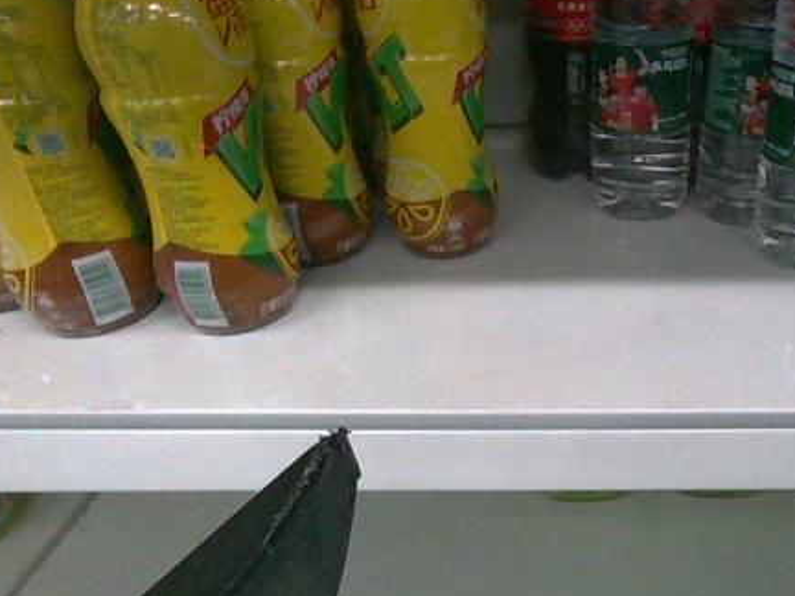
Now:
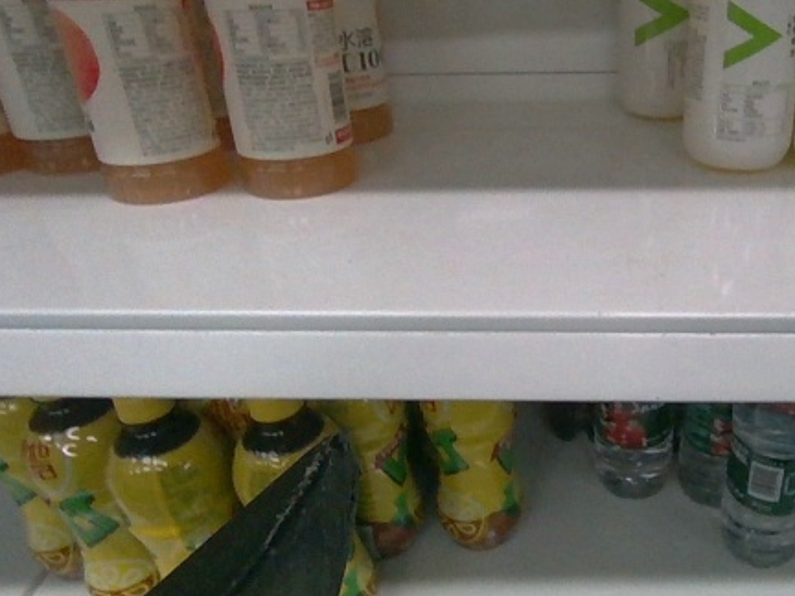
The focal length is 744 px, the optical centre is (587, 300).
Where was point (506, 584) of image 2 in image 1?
[475, 285]
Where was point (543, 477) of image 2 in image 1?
[526, 204]
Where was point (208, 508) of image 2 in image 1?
[45, 88]
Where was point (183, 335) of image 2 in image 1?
out of view
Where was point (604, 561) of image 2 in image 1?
[603, 268]
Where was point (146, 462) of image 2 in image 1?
out of view
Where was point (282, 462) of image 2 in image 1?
out of view
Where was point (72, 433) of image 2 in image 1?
out of view
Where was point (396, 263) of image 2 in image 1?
out of view
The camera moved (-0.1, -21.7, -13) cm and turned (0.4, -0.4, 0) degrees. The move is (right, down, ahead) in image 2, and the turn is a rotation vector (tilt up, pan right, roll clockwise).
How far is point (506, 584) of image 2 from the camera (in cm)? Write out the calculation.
In image 1: (475, 285)
Lens distortion: small
Without the rotation = (475, 285) rotated by (-0.4, 0.4, 0) degrees = (480, 290)
Shift in y = 290 − 584 = -294 px
Pixels from centre = 290 − 300 = -10 px
Depth = (focal length × move down − pixels from centre × move ahead) / shift = (744 × (-21.7) − (-10) × (-13)) / (-294) = (-16144.8 − 130) / (-294) = -16274.8 / (-294) = 55.4 cm
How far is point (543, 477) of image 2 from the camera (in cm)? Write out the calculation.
In image 1: (526, 204)
Lens distortion: small
Without the rotation = (526, 204) rotated by (-0.4, 0.4, 0) degrees = (531, 209)
Shift in y = 209 − 477 = -268 px
Pixels from centre = 209 − 300 = -91 px
Depth = (focal length × move down − pixels from centre × move ahead) / shift = (744 × (-21.7) − (-91) × (-13)) / (-268) = (-16144.8 − 1183) / (-268) = -17327.8 / (-268) = 64.7 cm
